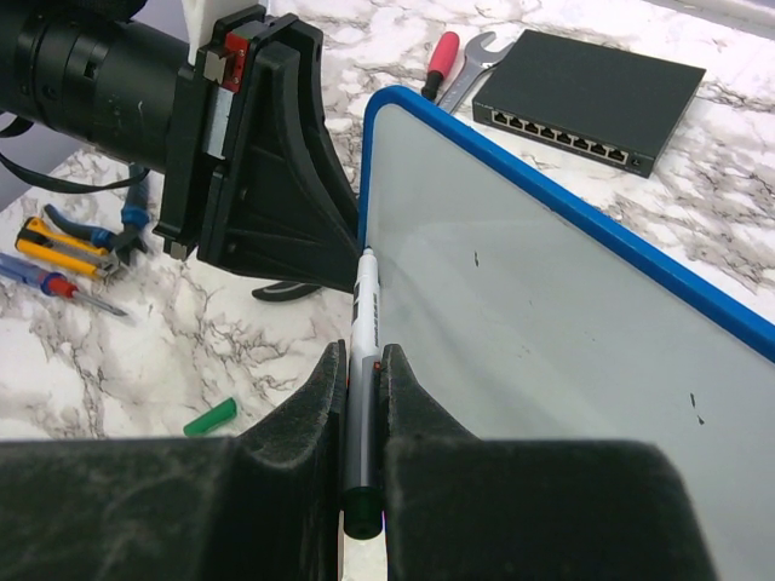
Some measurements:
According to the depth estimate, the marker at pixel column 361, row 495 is 3.5 inches from the camera.
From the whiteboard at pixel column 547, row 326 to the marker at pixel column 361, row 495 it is 4.1 inches.
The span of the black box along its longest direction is 6.1 inches.
